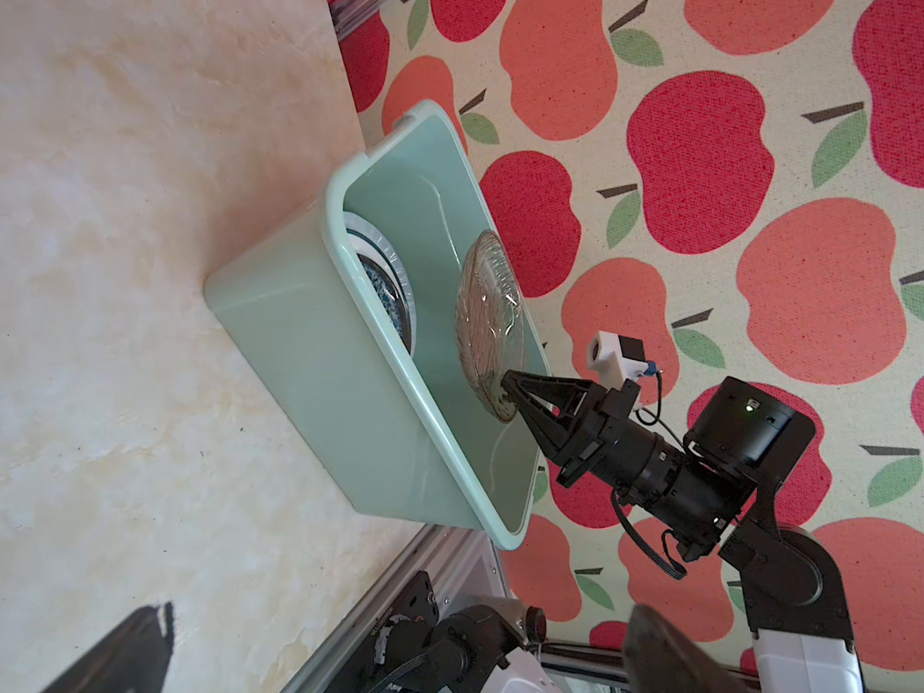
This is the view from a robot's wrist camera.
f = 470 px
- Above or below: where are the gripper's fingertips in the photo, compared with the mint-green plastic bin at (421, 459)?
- Below
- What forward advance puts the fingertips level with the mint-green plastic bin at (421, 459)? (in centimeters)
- 25.9 centimeters
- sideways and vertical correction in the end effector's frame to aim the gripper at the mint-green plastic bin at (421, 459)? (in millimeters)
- Right 22 millimeters / down 163 millimeters
